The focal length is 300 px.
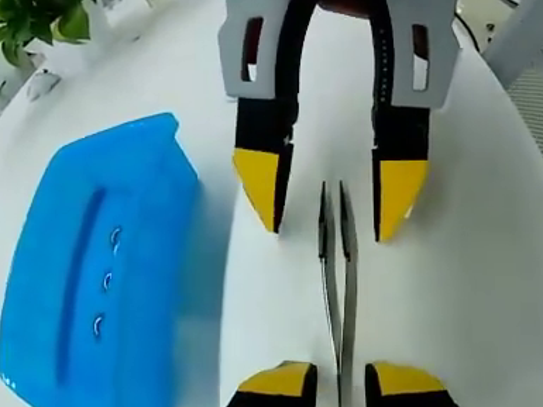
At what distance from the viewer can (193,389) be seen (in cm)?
12.8

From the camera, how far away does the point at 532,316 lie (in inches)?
3.95

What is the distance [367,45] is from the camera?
25.3 centimetres

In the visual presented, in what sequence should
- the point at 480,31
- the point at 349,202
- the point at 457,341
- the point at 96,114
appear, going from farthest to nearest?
the point at 480,31 > the point at 96,114 > the point at 349,202 > the point at 457,341

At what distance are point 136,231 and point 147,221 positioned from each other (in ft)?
0.035

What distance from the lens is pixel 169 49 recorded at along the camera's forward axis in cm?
35.1

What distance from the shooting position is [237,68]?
0.113 meters

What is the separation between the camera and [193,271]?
0.163m

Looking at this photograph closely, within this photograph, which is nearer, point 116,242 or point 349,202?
point 349,202

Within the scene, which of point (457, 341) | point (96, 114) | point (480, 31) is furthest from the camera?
point (480, 31)

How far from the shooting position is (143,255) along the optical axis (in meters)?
0.130

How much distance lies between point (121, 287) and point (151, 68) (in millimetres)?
315

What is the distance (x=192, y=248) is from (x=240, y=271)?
0.035 meters

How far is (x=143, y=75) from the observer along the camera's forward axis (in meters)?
0.326

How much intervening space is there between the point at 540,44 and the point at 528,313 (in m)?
0.250

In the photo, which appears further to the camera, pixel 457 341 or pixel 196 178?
pixel 196 178

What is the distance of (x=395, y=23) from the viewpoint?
8.8 cm

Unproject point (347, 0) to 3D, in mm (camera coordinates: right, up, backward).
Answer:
(26, 86, -102)

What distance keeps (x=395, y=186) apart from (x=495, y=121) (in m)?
0.137

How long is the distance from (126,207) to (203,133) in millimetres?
81

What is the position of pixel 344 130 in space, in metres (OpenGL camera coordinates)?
(0.048, 0.050, -0.194)

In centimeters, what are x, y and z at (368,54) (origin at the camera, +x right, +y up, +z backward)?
(8.3, 14.2, -24.3)

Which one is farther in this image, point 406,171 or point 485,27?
point 485,27
